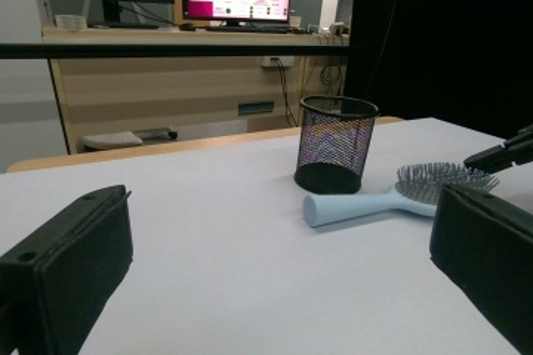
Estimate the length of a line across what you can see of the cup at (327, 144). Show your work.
Real size ≈ 7.6 cm
Edges: (299, 142), (367, 148)
Apparent size = sqrt((367 - 299)^2 + (148 - 142)^2) = 68 px
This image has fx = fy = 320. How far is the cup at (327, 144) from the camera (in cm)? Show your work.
Distance = focal length * real size / apparent size = 320 * 7.6 / 68 = 35.8 cm
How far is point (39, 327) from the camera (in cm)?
5.7
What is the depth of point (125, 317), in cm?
21.5
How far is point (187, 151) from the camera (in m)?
0.478
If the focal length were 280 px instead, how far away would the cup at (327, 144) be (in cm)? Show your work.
Distance = focal length * real size / apparent size = 280 * 7.6 / 68 = 31.3 cm
